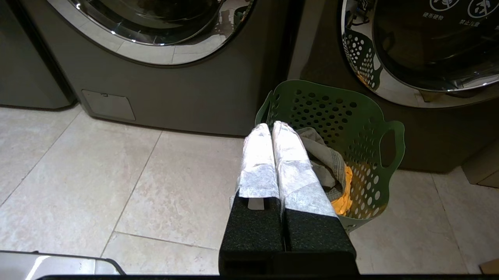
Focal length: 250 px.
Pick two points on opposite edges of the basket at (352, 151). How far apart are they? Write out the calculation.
True span ≈ 37.0 cm
Edge pixels: (292, 80), (389, 194)
Span in pixels = √((389 - 292)² + (194 - 80)²) = 150 px
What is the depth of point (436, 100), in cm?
65.3
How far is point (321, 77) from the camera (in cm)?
67.2
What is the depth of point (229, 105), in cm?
82.0
